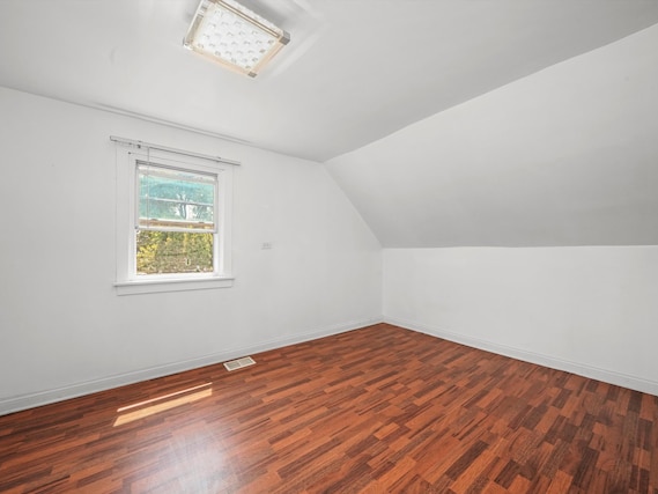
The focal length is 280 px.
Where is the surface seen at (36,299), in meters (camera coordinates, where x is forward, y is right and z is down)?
(2.34, -2.44, 0.44)

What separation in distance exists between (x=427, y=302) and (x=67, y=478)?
4.10 meters

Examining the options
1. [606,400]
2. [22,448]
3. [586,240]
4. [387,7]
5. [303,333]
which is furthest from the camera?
[303,333]

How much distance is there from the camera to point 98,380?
8.39ft

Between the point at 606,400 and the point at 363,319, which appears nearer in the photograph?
the point at 606,400

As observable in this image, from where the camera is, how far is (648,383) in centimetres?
251

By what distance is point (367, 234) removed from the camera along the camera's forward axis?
476cm

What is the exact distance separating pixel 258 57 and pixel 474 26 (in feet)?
4.34

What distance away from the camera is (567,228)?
286 cm

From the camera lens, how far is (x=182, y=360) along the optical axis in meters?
2.97

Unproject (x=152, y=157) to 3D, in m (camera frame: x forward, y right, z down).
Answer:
(2.83, -1.79, -0.90)

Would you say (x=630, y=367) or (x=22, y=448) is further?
(x=630, y=367)

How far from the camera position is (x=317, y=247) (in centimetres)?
412

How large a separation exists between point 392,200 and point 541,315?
7.42 feet

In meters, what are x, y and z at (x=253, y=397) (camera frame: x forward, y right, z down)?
(2.46, -0.66, 1.34)

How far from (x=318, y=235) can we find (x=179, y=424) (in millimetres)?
2706

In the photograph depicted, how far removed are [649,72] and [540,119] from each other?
1.92 feet

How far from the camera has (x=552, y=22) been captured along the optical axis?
59.9 inches

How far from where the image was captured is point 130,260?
275 cm

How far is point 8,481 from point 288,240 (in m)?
2.92

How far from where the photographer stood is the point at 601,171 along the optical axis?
2285 millimetres

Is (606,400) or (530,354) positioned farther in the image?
(530,354)

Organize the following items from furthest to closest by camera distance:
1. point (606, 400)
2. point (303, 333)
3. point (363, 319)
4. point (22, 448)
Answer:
1. point (363, 319)
2. point (303, 333)
3. point (606, 400)
4. point (22, 448)
